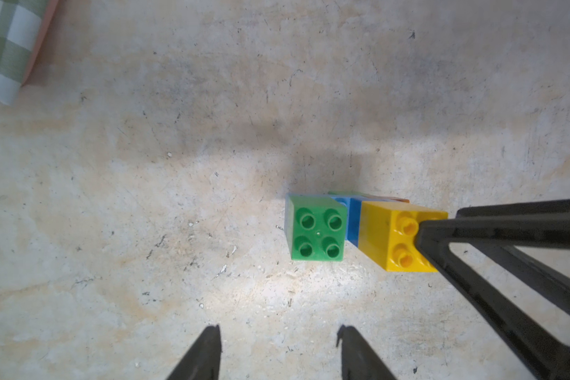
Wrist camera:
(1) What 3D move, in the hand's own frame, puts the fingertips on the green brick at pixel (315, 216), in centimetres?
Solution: 2.4 centimetres right; 2.1 centimetres up; 4.9 centimetres forward
